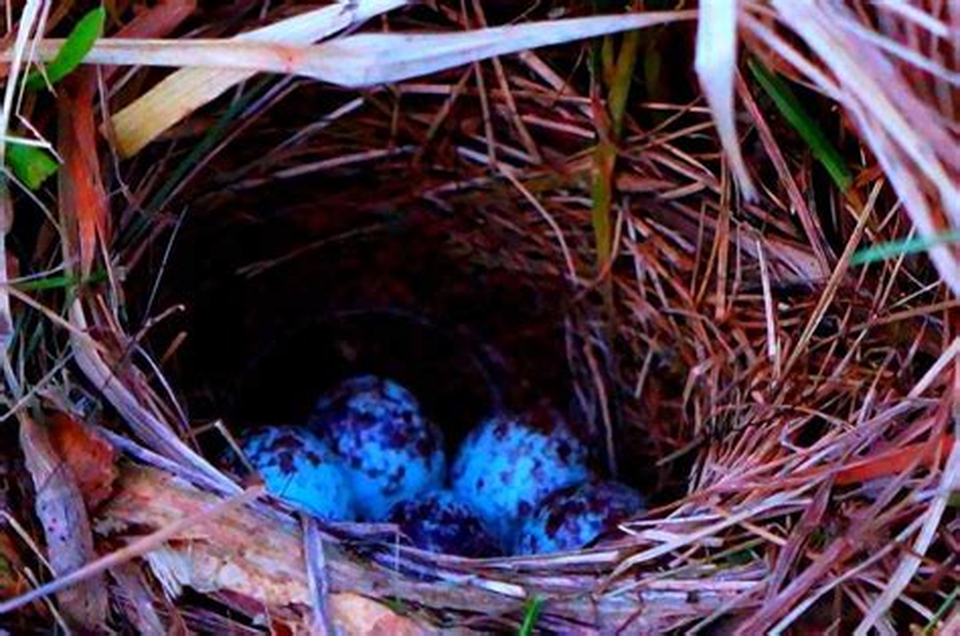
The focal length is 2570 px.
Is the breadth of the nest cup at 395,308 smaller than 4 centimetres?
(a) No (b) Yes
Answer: a
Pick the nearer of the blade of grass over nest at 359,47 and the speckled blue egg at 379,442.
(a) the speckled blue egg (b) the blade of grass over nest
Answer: b
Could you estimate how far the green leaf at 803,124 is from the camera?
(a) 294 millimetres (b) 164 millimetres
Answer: a
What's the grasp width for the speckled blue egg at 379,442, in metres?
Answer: 0.012 metres
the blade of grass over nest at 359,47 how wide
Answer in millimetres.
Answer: 5 millimetres
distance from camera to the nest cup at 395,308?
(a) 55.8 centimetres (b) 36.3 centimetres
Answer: b
